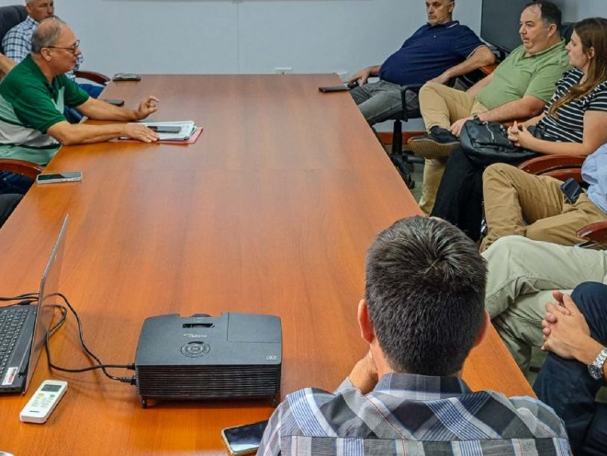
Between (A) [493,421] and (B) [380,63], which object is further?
(B) [380,63]

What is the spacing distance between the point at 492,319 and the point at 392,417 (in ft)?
5.61

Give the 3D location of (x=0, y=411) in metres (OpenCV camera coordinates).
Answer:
(-0.56, 0.34, 1.72)

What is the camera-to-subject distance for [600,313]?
2.40 meters

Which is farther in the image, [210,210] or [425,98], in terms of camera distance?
[425,98]

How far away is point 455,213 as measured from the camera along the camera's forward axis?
432 centimetres

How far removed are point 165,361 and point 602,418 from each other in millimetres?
973

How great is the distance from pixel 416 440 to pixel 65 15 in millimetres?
6255

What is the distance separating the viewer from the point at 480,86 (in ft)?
18.0

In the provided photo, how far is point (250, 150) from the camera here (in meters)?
3.59

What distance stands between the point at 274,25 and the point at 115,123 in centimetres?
329

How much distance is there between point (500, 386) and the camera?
1.84m

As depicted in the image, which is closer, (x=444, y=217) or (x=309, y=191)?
(x=309, y=191)

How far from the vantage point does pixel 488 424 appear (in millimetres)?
1262

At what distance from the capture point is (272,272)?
2361 mm

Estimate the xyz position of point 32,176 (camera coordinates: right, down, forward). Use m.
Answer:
(-1.06, -0.20, 3.66)

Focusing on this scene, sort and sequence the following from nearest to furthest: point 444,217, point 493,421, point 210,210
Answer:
point 493,421 < point 210,210 < point 444,217

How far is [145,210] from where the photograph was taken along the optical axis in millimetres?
2824

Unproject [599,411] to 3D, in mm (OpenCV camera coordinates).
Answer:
(640, 397, 2080)

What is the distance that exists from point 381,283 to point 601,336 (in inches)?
46.3

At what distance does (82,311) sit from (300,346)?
1.70 ft

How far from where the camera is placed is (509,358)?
6.48ft

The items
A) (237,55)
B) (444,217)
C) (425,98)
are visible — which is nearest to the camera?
(444,217)
